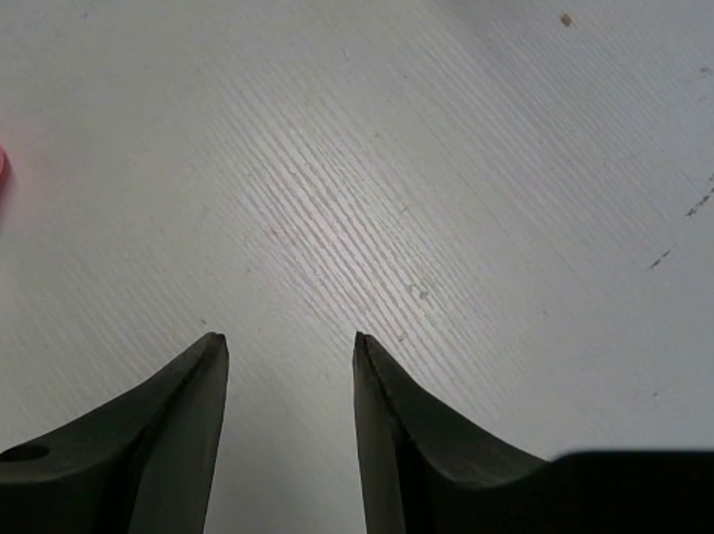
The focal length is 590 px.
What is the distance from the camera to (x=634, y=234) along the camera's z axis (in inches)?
11.48

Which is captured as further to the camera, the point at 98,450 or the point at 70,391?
the point at 70,391

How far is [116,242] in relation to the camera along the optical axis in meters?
0.27

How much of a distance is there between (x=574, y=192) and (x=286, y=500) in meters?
0.20

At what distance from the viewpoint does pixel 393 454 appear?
0.08m

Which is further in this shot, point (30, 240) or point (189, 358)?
point (30, 240)

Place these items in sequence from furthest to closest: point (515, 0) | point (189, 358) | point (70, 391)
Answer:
point (515, 0), point (70, 391), point (189, 358)

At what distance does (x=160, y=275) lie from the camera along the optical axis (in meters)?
0.27

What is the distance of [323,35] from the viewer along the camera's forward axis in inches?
11.52

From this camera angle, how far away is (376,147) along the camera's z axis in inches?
11.27

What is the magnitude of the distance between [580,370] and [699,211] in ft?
0.32

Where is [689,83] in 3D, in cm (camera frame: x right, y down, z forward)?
(16.5, -9.1, 30.7)

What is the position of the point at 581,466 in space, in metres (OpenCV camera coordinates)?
(0.013, 0.012, 0.035)

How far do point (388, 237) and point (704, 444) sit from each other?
0.17 m

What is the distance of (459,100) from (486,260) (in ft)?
0.26

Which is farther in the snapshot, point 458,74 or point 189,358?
point 458,74

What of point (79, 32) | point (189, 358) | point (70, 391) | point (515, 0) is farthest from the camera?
point (515, 0)

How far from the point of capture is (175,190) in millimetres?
274

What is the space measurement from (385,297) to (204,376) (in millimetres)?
164

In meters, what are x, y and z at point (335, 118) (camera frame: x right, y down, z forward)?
(-0.011, -0.071, 0.287)

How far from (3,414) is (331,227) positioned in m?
0.17

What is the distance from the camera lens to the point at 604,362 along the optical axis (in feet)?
0.92

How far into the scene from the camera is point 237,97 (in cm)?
28.4
